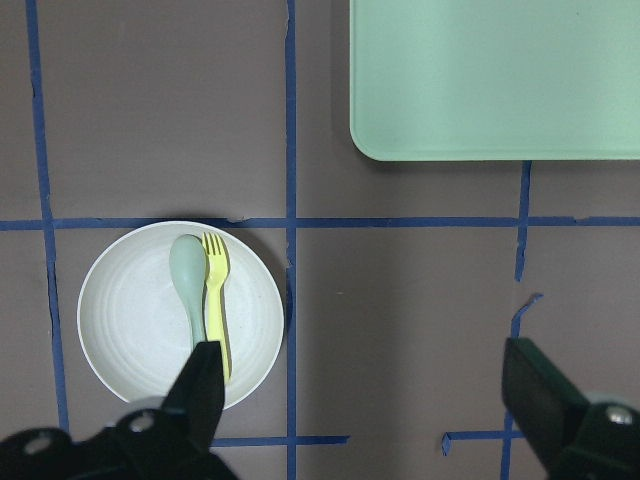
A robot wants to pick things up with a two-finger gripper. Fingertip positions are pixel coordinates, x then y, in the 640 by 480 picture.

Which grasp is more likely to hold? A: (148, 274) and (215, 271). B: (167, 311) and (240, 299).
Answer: B

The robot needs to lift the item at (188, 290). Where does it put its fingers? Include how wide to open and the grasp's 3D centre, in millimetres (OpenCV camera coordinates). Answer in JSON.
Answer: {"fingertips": [[169, 308], [236, 303]], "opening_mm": 68, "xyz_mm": [-128, 69, 479]}

